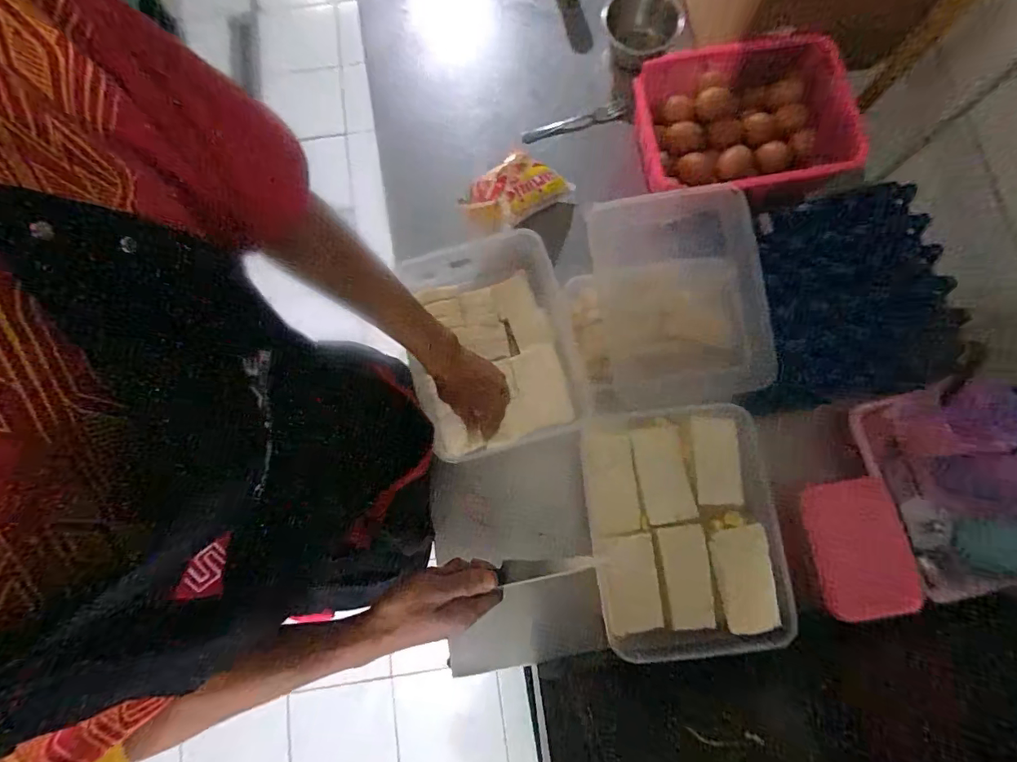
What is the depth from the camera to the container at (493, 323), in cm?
67.0
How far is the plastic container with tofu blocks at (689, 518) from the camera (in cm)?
60.8
